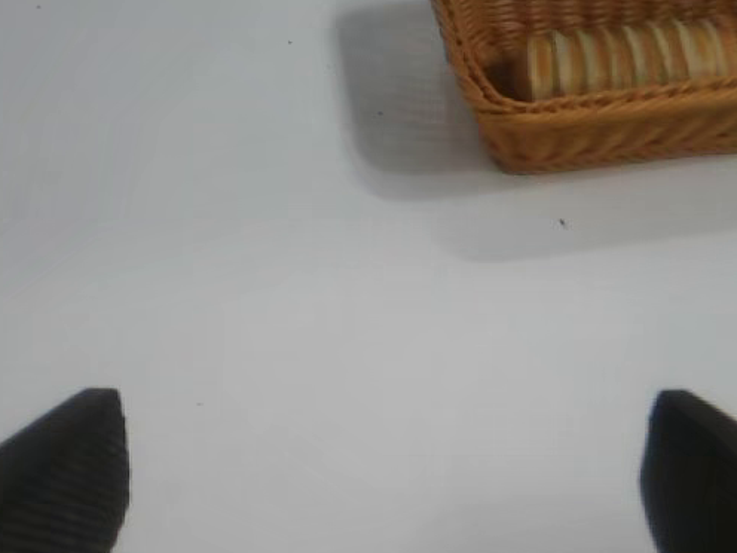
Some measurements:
### Is the bread at [629, 58] farther from the camera than the surface at [556, 518], or is it the other way around?
bread at [629, 58]

### what is distance of the basket at [651, 128] to the camera
Answer in mm.
399

### please estimate depth for the surface at [470, 265]
Answer in mm.
409

### camera to the surface at [363, 225] distance pls
Answer in mm.
430

### What's the distance from my viewpoint to the surface at [624, 193]? Answer in mm.
434

### depth of the surface at [57, 266]
Answer in mm.
422

### Calculate the distance from the surface at [624, 193] to the bread at [629, 58]. Answer in mm.
78

### Please tell me whether the surface at [691, 287] or the surface at [12, 133] is farther from the camera.
surface at [12, 133]

